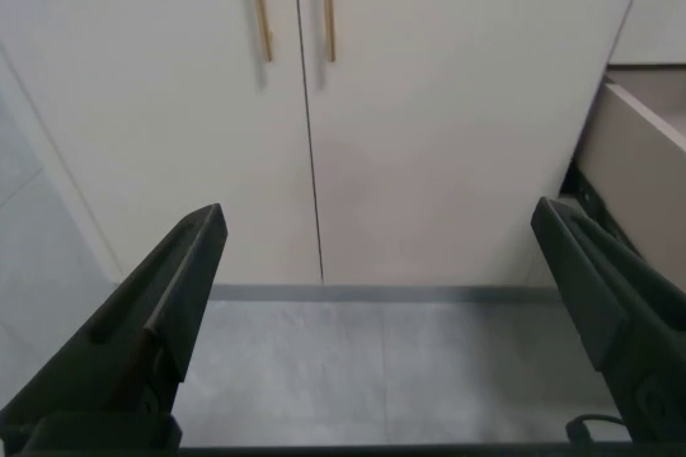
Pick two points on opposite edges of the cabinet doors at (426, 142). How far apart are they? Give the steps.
Physical span ≈ 40.3 cm
Endpoints: (313, 142), (576, 142)
Span in pixels = 576 - 313 = 263 px
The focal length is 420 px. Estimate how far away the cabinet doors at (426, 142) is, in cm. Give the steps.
Depth = focal length × physical span / span in pixels = 420 × 40.3 / 263 = 64.4 cm
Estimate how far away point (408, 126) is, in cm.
61.5
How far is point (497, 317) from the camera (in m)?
0.927
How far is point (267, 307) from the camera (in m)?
0.952
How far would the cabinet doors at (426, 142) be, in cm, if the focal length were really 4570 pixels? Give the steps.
Depth = focal length × physical span / span in pixels = 4570 × 40.3 / 263 = 700.3 cm
